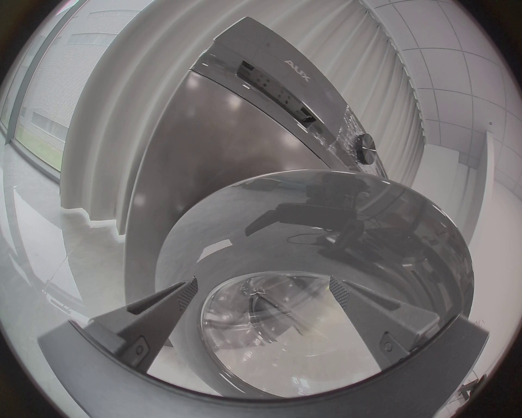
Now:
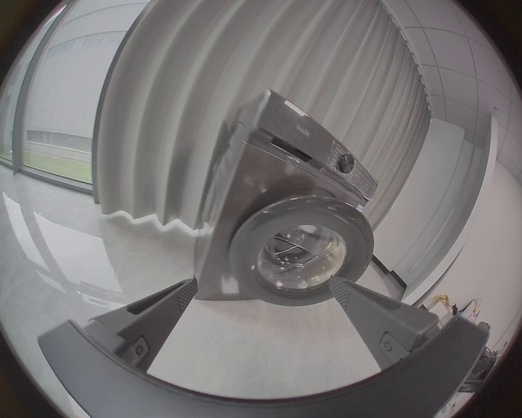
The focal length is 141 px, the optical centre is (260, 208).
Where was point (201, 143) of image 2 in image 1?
hidden
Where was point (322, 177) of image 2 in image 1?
[328, 159]
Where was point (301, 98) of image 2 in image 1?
hidden
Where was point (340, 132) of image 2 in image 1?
hidden
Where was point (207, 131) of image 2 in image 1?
hidden
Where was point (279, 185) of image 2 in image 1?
[250, 162]
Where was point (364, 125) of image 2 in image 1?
hidden
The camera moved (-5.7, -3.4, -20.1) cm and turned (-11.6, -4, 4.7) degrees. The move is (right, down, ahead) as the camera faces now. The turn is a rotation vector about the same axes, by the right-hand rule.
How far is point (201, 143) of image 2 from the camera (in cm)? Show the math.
Match in image 1: hidden, so can't triangulate
Depth by eye ≈ 70.0 cm
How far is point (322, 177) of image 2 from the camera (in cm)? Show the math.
Match in image 1: (328, 159)
Lens distortion: too large to triangulate
Depth by eye ≈ 38.4 cm
